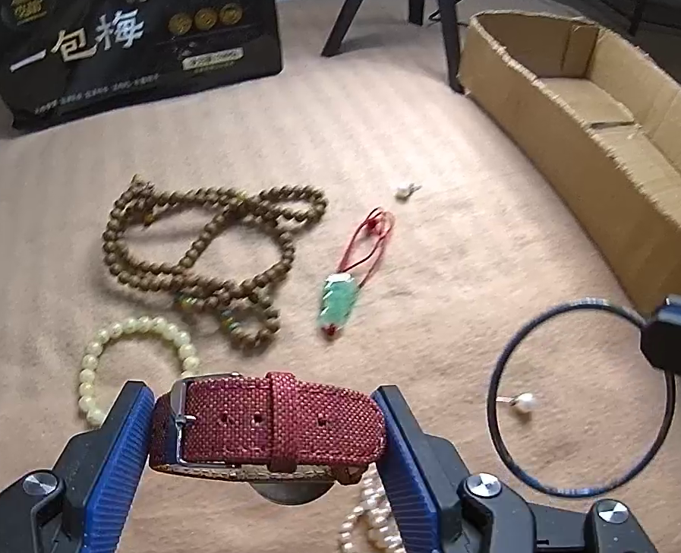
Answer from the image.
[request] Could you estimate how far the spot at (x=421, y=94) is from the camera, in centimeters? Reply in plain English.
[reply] Roughly 35.5 cm from the viewpoint.
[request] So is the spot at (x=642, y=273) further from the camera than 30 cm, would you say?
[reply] no
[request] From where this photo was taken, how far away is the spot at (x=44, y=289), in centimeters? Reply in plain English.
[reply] Roughly 22.4 cm.
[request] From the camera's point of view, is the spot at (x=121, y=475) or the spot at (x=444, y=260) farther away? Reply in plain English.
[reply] The spot at (x=444, y=260), by depth.
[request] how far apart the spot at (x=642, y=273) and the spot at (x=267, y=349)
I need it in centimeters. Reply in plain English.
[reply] My estimate is 21.0 cm.
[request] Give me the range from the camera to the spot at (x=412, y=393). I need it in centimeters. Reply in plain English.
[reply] 20.7 cm, roughly.
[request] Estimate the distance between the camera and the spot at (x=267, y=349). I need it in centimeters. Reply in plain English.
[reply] Around 21.5 cm.
